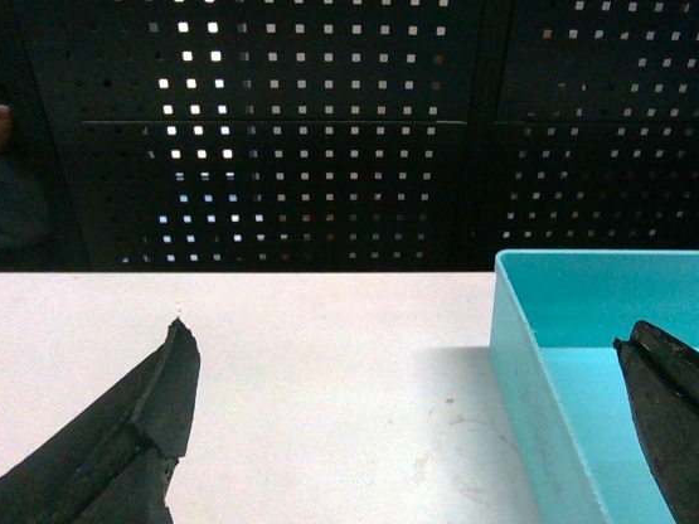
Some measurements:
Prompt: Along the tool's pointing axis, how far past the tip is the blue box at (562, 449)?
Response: Still 9.9 cm.

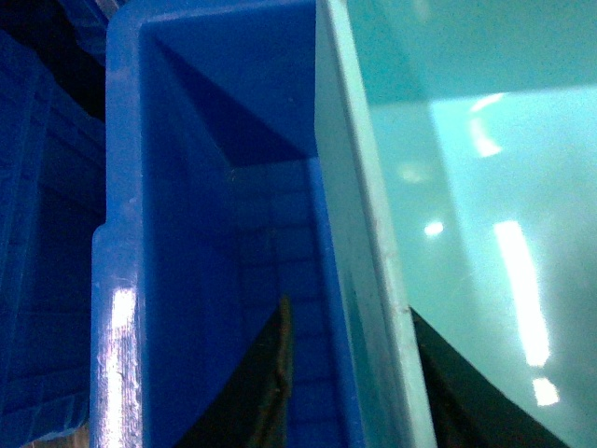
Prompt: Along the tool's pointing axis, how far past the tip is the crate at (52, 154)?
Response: Still 30.1 cm.

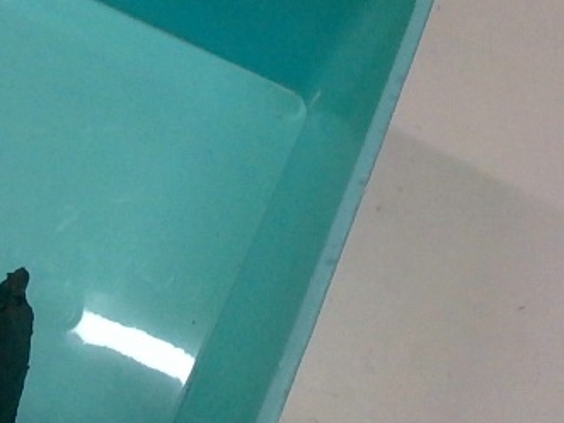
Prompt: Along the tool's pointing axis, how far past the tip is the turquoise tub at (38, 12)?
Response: Still 18.1 cm.

